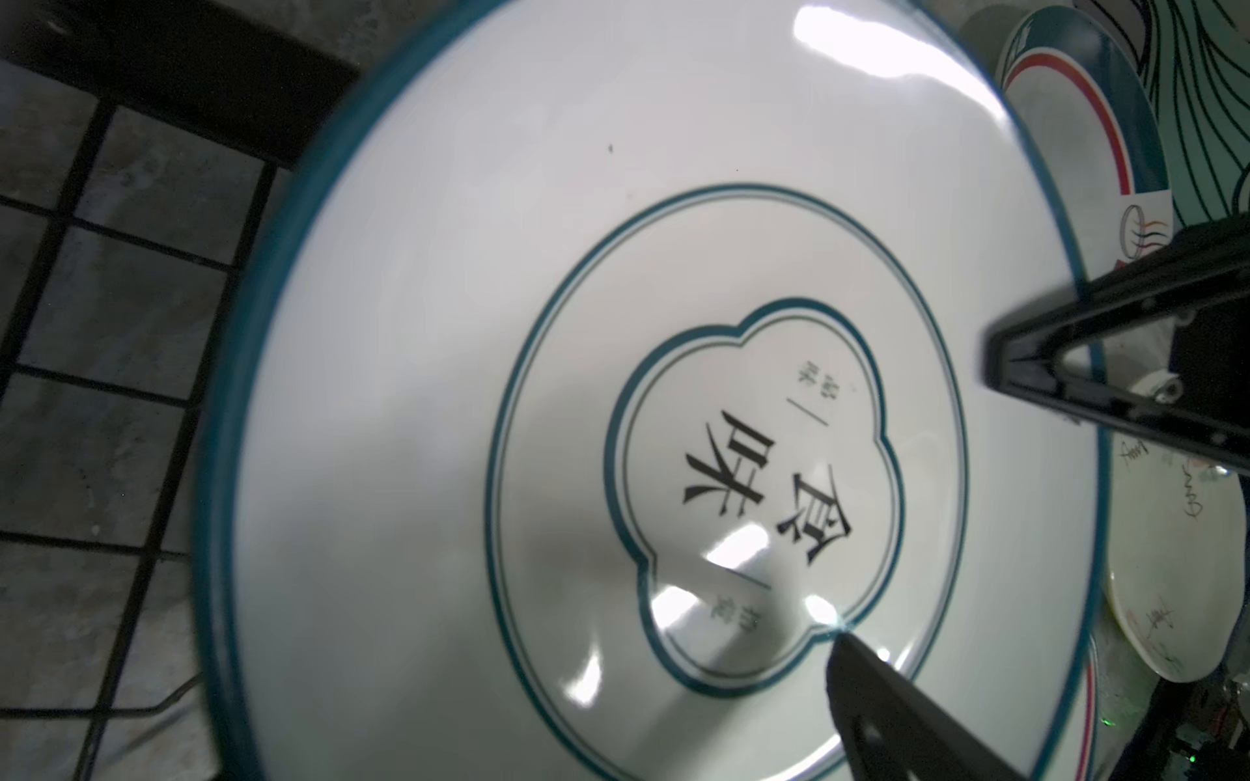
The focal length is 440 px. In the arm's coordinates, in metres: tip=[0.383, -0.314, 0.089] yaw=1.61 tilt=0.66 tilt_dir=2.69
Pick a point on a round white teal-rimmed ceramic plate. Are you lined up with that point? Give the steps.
Round white teal-rimmed ceramic plate: at (614, 437)
Going straight down, the gripper lands at: (616, 646)
Error right in the picture ≈ -0.002 m
Error up in the picture ≈ 0.042 m
Picture right, in the arm's axes = (cos(yaw), sin(yaw)) = (cos(1.61), sin(1.61)) = (-0.039, 0.999)
Picture up, in the arm's axes = (-sin(yaw), cos(yaw)) = (-0.999, -0.039)
Move = error right × picture right + error up × picture up = -0.002 × (-0.039, 0.999) + 0.042 × (-0.999, -0.039) = (-0.042, -0.004) m
New position = tip + move = (0.383, -0.314) + (-0.042, -0.004) = (0.341, -0.318) m
Length of the move = √((-0.042)² + (-0.004)²) = 0.042 m
Lined up (within 0.02 m)? 0.042 ≥ 0.02, so no
